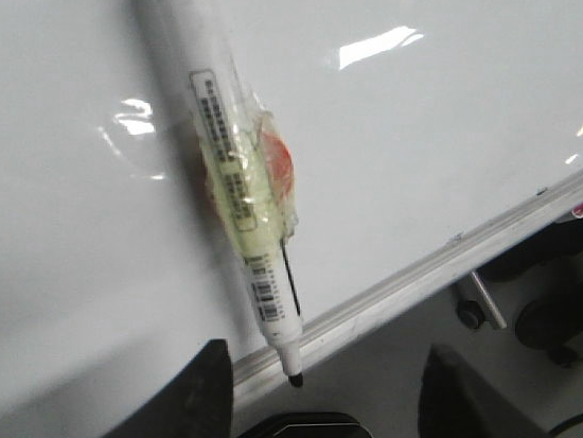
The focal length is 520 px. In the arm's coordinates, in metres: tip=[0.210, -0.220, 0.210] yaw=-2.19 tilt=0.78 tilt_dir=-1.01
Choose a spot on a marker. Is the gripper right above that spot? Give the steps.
Marker: pixel (231, 177)
Where the gripper would land: (242, 392)
Error right in the picture ≈ -0.021 m
Error up in the picture ≈ 0.056 m
Picture right, in the arm's axes = (cos(yaw), sin(yaw)) = (cos(-2.19), sin(-2.19)) = (-0.580, -0.814)
Picture up, in the arm's axes = (-sin(yaw), cos(yaw)) = (0.814, -0.580)
Move = error right * picture right + error up * picture up = -0.021 * (-0.580, -0.814) + 0.056 * (0.814, -0.580) = (0.058, -0.015) m
New position = tip + move = (0.210, -0.220) + (0.058, -0.015) = (0.268, -0.235) m
Distance to move = sqrt(0.058^2 + (-0.015)^2) = 0.060 m
Lined up (within 0.02 m)? 0.060 >= 0.02, so no
